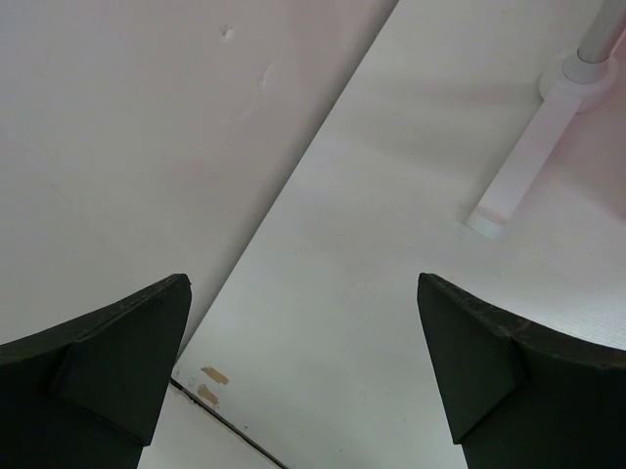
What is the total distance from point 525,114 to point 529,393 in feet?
1.224

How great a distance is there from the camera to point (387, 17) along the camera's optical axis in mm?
467

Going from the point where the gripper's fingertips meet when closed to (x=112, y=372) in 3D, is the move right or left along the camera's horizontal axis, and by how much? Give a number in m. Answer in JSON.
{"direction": "left", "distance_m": 0.045}

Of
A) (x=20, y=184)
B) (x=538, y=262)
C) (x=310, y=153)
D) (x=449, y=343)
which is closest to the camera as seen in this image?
(x=449, y=343)

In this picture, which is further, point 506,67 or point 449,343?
point 506,67

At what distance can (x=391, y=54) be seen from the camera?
1.438ft

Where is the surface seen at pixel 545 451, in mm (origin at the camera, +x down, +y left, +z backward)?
(40, -43, -71)

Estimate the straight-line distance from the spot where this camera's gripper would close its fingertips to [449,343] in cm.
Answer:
6.0

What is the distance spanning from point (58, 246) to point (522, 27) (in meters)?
0.478

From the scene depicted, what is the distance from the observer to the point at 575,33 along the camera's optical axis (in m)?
0.386

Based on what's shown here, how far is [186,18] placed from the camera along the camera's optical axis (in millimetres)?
252

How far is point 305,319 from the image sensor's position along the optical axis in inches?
14.19

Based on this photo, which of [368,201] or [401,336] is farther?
[368,201]

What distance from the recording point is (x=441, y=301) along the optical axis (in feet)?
0.398

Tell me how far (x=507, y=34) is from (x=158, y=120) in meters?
0.371

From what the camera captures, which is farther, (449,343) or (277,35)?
(277,35)

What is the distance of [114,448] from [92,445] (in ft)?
0.036

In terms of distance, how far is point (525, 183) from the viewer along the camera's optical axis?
1.100 feet

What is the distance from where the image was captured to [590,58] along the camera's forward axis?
1.056 feet

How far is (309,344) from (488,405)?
273mm

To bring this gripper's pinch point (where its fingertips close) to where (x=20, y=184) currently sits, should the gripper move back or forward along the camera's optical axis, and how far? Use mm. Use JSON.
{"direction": "forward", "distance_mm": 60}

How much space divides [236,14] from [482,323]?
28.8 cm

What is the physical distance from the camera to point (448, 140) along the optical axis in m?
0.384

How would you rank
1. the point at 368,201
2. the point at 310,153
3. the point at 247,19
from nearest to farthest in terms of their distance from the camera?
1. the point at 247,19
2. the point at 368,201
3. the point at 310,153

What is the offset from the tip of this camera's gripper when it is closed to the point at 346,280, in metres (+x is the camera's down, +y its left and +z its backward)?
(0.023, -0.035, -0.214)

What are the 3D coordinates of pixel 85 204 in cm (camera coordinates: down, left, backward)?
(-2.3, 14.9, -24.6)

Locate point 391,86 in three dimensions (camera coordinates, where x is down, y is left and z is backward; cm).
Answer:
(-17.1, -8.4, -42.4)
